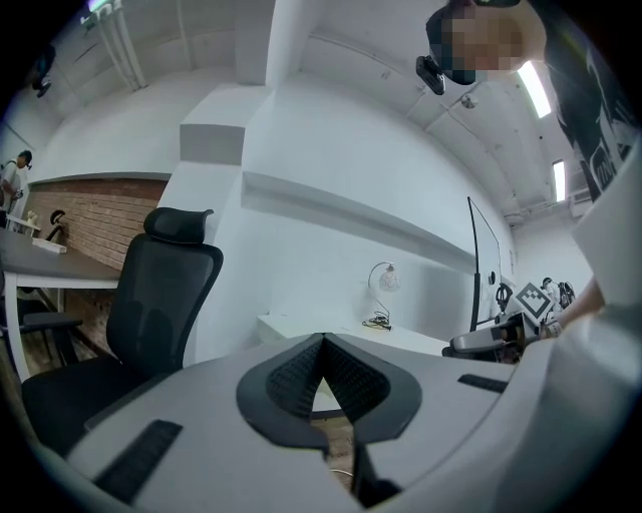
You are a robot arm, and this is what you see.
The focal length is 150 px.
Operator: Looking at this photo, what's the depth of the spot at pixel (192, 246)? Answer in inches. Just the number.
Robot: 18.2
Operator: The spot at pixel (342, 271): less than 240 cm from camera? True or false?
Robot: True.
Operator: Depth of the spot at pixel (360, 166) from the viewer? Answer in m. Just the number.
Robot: 0.949
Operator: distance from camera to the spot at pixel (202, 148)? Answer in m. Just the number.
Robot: 0.590
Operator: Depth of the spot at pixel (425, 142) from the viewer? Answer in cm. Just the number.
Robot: 139.4
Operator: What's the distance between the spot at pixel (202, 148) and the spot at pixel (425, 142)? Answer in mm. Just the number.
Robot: 2268
